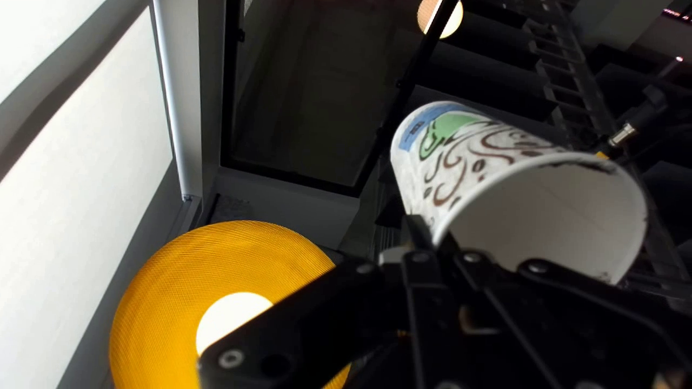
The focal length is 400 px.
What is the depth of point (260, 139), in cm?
169.2
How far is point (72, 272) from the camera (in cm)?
85.5
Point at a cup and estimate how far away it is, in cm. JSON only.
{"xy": [508, 194], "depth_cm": 21.0}
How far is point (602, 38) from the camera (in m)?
3.229
